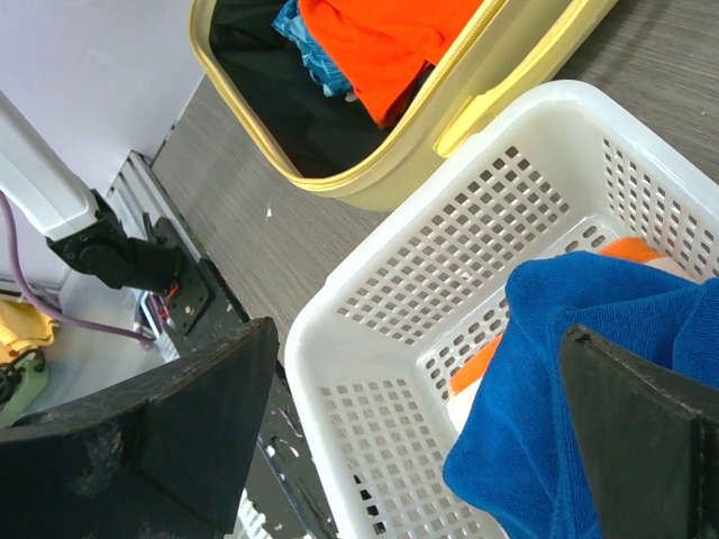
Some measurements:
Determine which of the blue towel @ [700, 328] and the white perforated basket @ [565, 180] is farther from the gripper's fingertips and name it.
white perforated basket

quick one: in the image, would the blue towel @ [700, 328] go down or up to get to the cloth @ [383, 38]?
up

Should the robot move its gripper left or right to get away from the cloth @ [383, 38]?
right

